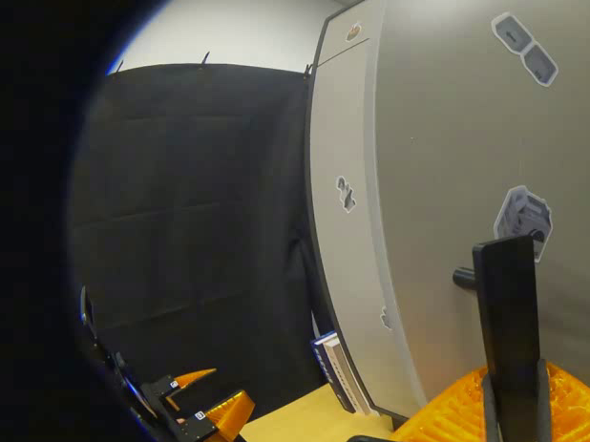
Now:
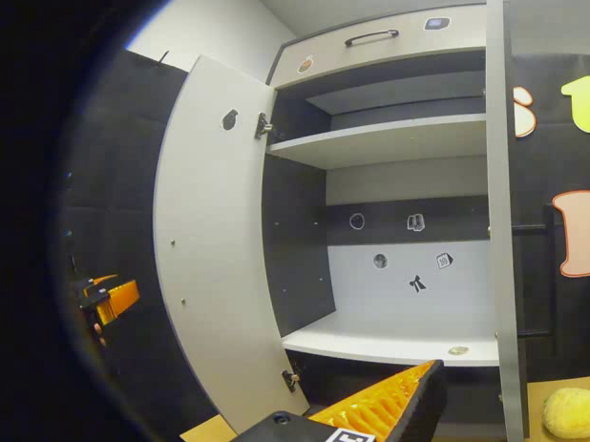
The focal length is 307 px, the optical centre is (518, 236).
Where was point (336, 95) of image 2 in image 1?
hidden
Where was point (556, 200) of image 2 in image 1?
out of view
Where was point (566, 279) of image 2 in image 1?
out of view
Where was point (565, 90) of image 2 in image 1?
out of view
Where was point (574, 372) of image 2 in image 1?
out of view
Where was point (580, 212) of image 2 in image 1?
out of view
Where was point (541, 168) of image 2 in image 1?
out of view
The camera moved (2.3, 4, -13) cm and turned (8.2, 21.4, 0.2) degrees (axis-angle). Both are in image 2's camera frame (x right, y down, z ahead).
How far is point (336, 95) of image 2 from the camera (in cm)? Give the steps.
Same point in image 1: hidden, so can't triangulate
Depth by eye ≈ 56.3 cm
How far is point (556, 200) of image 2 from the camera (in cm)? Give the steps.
Same point in image 1: out of view, so can't triangulate
Depth by eye ≈ 101.4 cm
